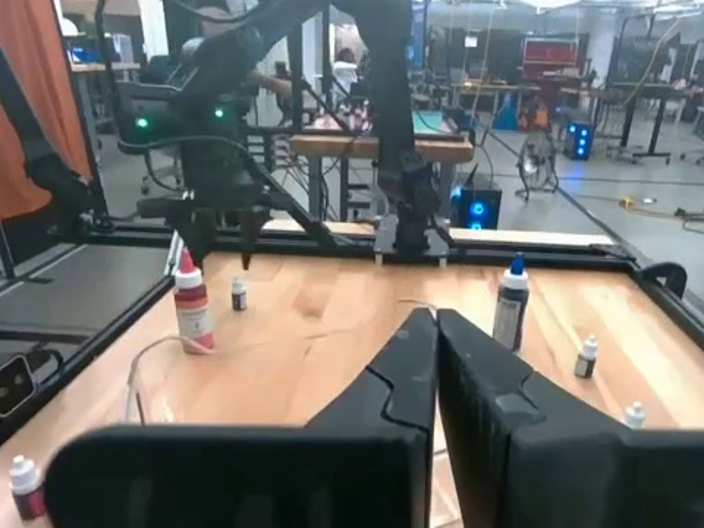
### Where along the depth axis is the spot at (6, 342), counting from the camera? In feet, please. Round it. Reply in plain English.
Roughly 7 feet.

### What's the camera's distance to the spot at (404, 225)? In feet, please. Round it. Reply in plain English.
Roughly 3 feet from the viewpoint.

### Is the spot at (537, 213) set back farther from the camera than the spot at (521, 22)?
No.

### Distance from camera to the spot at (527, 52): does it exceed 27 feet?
No.

